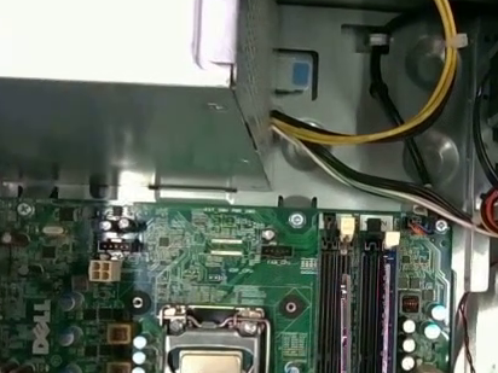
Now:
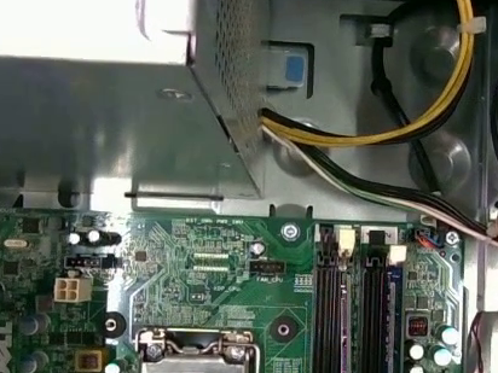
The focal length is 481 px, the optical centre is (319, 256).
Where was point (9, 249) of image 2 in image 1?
[47, 235]
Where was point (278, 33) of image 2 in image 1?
[286, 41]
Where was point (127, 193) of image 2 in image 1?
[151, 186]
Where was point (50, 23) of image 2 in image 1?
[130, 57]
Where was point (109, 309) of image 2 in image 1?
[136, 288]
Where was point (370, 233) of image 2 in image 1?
[368, 221]
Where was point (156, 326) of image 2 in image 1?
[178, 304]
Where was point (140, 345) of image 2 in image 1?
[164, 320]
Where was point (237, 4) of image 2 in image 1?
[257, 28]
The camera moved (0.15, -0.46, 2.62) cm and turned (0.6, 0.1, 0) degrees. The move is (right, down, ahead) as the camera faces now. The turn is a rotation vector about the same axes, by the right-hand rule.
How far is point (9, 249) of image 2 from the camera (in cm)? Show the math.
Same point in image 1: (47, 235)
Lens distortion: too large to triangulate
Depth ≈ 20.7 cm
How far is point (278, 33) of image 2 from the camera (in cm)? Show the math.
Same point in image 1: (286, 41)
Lens distortion: small
Corrected for the turn = (286, 41) rotated by (-0.6, -0.1, 0) degrees = (285, 47)
Shift in y = 47 - 33 = 14 px
Pixels from centre = 47 - 256 = -209 px
Depth = (focal length × move down - pixels from centre × move ahead) / shift = (481 × (-0.46) - (-209) × 2.62) / 14 = (-221.26 - (-547.58)) / 14 = 326.32 / 14 = 23.3 cm
